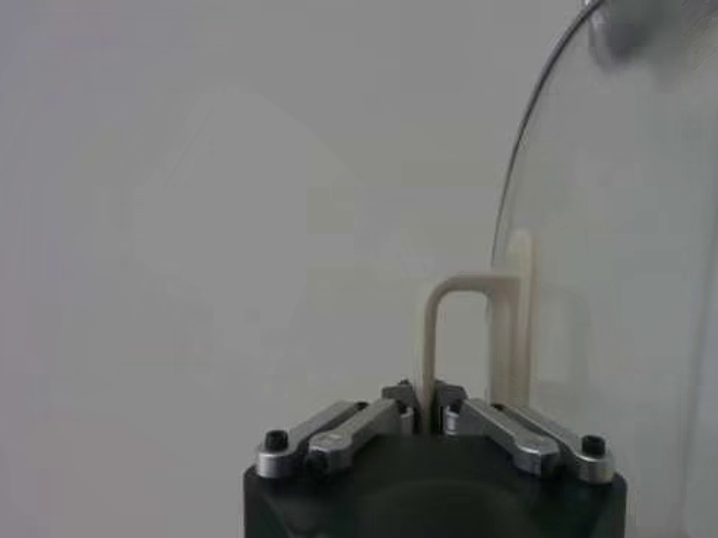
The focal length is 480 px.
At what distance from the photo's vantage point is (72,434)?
655 mm

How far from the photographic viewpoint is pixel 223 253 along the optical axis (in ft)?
1.94

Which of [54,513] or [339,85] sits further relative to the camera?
[54,513]

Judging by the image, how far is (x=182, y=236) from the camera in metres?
0.60

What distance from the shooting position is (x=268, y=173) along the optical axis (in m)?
0.57

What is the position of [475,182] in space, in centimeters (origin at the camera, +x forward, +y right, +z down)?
(52.9, 13.1, -9.7)

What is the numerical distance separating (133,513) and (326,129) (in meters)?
0.55

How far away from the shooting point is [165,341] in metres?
0.62

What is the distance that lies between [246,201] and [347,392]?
0.840 ft

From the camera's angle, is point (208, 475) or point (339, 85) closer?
point (339, 85)

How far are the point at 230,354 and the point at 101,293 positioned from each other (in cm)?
18.1

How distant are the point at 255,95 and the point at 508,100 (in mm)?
286

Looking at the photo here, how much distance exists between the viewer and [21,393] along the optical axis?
0.66m

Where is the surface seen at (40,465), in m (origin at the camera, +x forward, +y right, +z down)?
(0.668, -0.418, 0.259)

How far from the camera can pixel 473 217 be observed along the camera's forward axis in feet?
1.75

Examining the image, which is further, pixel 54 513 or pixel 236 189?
pixel 54 513

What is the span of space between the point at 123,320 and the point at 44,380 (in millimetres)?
141

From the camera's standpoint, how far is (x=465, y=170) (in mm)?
530

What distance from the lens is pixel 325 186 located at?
1.836 feet

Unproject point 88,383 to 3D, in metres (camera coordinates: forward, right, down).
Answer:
(0.643, -0.344, 0.146)

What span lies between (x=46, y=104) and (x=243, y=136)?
250 mm
